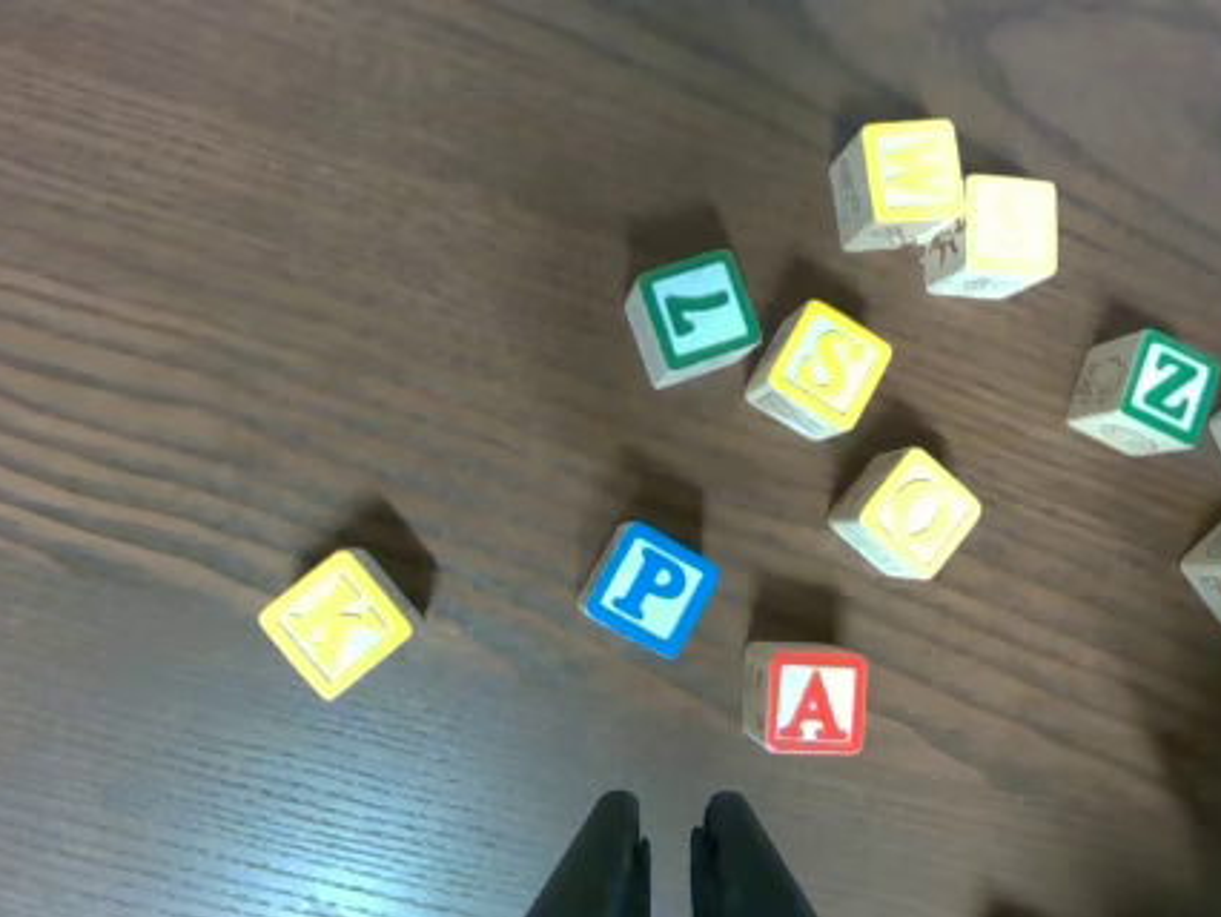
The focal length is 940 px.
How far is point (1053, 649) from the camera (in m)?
0.317
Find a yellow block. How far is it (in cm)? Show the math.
Pixel: (915, 159)
Endpoints: (909, 121), (918, 220)
Size in pixels = sqrt((918 - 909)**2 + (220 - 121)**2) = 99 px
Physical size ~ 3.1 cm
Depth = focal length * physical size / size in pixels = 940 * 3.1 / 99 = 29.4 cm
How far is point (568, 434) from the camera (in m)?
0.292
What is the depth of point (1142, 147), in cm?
32.8
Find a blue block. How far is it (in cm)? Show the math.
Pixel: (652, 586)
Endpoints: (602, 562), (699, 616)
Size in pixels = sqrt((699 - 602)**2 + (616 - 562)**2) = 111 px
Physical size ~ 3.2 cm
Depth = focal length * physical size / size in pixels = 940 * 3.2 / 111 = 27.1 cm
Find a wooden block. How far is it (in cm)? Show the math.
Pixel: (1150, 382)
Endpoints: (1081, 369), (1207, 417)
Size in pixels = sqrt((1207 - 1081)**2 + (417 - 369)**2) = 135 px
Physical size ~ 4.1 cm
Depth = focal length * physical size / size in pixels = 940 * 4.1 / 135 = 28.5 cm
